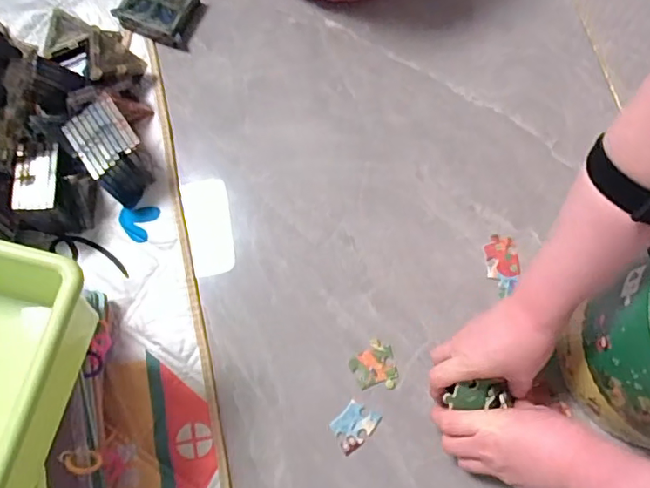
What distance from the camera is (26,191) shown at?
1.797 feet

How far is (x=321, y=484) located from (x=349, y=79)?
17.80 inches

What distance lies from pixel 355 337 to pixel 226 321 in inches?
5.41

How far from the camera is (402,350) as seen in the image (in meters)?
0.543

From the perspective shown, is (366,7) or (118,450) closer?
(118,450)

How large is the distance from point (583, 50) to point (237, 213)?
46.0 cm

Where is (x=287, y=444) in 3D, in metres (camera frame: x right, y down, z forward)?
(-0.037, 0.196, 0.516)

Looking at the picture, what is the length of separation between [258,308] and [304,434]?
13.6cm

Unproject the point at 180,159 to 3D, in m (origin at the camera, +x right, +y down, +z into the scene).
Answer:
(-0.165, -0.097, 0.606)

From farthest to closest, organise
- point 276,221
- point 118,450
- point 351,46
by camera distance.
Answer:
point 351,46 → point 276,221 → point 118,450

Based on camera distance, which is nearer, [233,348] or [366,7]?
[233,348]

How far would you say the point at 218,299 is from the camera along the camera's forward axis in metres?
0.571

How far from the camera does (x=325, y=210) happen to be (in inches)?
23.48

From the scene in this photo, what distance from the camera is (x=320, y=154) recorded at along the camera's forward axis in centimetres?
61.0

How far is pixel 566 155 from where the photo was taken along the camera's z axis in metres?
0.595

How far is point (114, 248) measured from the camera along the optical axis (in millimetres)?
578

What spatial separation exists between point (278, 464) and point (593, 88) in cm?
54.6

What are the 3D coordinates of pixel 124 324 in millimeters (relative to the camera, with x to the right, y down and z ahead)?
(-212, 85, 557)

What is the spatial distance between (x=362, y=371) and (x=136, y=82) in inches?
16.63

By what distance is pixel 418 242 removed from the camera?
22.92 inches

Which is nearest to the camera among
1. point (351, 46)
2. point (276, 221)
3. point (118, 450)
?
point (118, 450)

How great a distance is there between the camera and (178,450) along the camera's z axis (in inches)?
20.24

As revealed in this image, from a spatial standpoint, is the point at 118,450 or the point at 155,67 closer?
the point at 118,450
